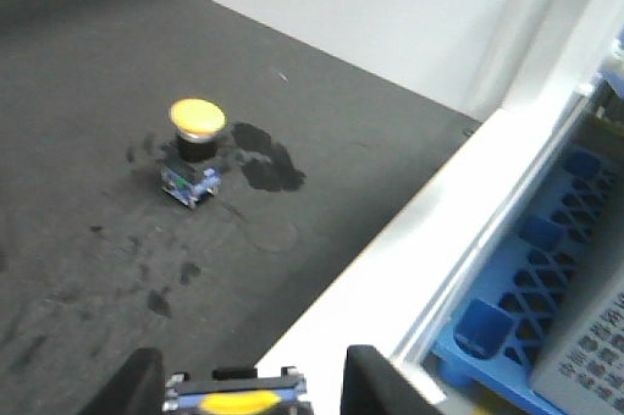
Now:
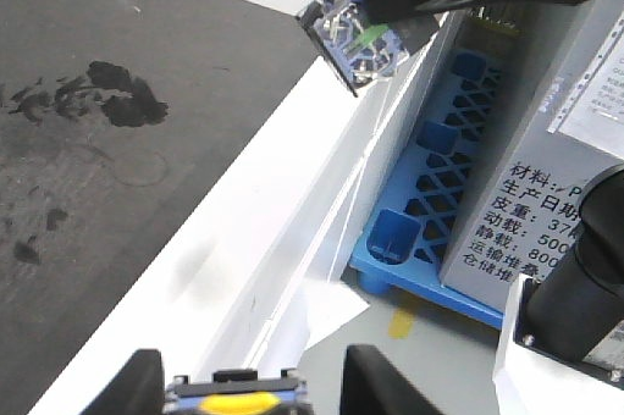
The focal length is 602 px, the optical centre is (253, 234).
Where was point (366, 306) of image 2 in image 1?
[444, 398]
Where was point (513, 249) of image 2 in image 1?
[618, 368]
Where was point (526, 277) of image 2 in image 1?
out of view
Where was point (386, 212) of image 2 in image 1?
[478, 303]
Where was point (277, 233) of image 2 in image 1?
[408, 327]
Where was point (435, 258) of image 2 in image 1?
[526, 360]
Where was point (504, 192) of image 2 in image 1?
[617, 305]
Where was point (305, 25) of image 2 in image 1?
moved
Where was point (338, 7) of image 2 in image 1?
moved
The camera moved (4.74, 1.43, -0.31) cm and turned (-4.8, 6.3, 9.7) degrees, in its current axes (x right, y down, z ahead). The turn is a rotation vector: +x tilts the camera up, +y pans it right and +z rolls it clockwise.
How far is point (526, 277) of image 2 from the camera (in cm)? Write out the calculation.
Same point in image 1: out of view, so can't triangulate
Depth by eye ≈ 52.7 cm
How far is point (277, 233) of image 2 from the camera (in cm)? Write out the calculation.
Same point in image 1: (408, 327)
Lens distortion: small
With the camera's turn undone = (408, 327) rotated by (4.8, -6.3, -9.7) degrees = (347, 254)
Disparity in x = 347 − 277 = 70 px
Pixels from centre = 347 − 253 = 94 px
Depth = (focal length × move right − pixels from centre × move ahead) / disparity = (602 × 4.74 − 94 × (-0.31)) / 70 = (2853.48 − (-29.14)) / 70 = 2882.62 / 70 = 41.2 cm
